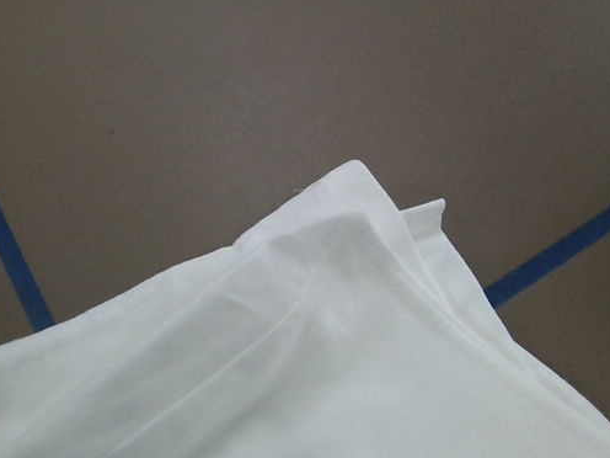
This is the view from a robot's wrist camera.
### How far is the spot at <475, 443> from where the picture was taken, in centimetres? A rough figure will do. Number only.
22

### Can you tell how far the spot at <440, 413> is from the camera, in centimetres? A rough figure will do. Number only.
23

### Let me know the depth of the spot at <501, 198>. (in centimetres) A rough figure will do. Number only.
28

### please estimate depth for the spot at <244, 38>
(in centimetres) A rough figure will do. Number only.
34

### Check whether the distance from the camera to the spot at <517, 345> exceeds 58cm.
Nope.

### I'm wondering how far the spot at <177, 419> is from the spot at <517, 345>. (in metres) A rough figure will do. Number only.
0.15

